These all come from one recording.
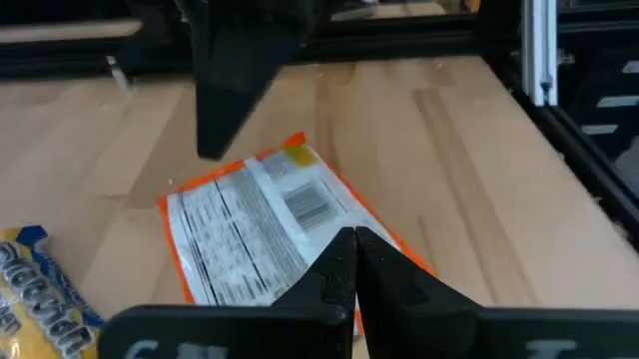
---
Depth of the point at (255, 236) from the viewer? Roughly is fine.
From the viewpoint of this photo, the point at (255, 236) is 21 cm away.
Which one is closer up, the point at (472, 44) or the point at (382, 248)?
The point at (472, 44) and the point at (382, 248) differ in depth, and the closer of them is the point at (382, 248).
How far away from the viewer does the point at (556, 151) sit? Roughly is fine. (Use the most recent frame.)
From the lens, the point at (556, 151) is about 25 cm away.
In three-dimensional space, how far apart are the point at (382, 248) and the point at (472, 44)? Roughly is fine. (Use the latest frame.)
The distance of the point at (382, 248) from the point at (472, 44) is about 36 cm.
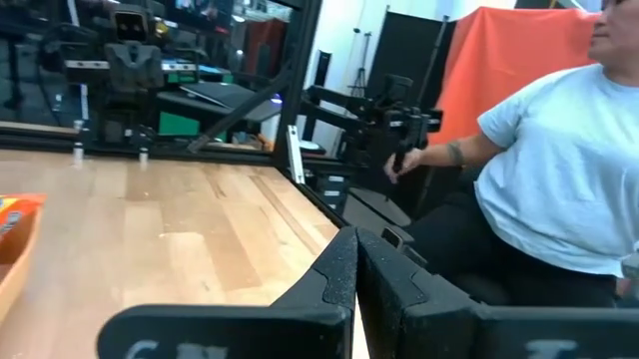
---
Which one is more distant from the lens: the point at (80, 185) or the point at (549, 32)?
Between the point at (80, 185) and the point at (549, 32), the more distant from the lens is the point at (549, 32).
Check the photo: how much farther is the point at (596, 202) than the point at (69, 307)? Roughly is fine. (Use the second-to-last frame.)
The additional distance from the camera to the point at (596, 202), beyond the point at (69, 307), is 6 cm.
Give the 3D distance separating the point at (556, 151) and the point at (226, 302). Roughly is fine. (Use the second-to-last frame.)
The point at (226, 302) lies at a distance from the point at (556, 151) of about 26 cm.
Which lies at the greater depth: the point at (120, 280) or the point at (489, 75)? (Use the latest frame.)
Of the two, the point at (120, 280) and the point at (489, 75), the farther is the point at (489, 75).
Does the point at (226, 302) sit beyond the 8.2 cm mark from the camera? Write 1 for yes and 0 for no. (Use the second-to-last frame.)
1
